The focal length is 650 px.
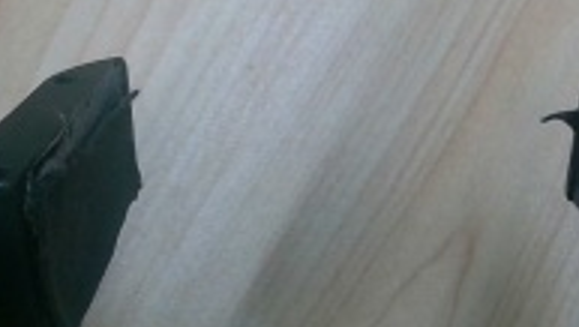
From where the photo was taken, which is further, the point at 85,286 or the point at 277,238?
the point at 277,238

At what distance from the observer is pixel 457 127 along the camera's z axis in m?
0.13

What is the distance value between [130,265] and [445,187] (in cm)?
6.6

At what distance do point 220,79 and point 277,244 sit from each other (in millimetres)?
40

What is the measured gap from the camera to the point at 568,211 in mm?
123

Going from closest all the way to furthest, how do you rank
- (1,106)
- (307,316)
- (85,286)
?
1. (85,286)
2. (307,316)
3. (1,106)

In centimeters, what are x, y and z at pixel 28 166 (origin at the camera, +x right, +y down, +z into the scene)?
(-2.9, 0.0, 7.5)

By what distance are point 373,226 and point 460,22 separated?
1.92 inches

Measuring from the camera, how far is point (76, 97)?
9.2 cm

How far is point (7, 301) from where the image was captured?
7.7 cm

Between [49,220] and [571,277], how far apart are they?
92 mm

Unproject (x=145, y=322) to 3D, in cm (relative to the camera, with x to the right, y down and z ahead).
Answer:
(-2.8, 3.1, 13.2)

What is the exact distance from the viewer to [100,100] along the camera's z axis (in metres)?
0.10

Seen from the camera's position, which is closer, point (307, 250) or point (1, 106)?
point (307, 250)

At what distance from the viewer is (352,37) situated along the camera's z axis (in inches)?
5.64

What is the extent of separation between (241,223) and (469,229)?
0.149ft

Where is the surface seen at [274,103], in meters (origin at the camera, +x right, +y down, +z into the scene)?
(-0.003, -0.013, 0.142)

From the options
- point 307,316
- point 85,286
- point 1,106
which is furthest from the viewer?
point 1,106

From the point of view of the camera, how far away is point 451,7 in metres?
0.14

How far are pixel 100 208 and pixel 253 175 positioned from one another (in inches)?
1.91

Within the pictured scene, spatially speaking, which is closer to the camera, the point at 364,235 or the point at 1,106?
the point at 364,235

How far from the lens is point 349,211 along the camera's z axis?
0.13 meters

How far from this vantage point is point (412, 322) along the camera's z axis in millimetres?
123
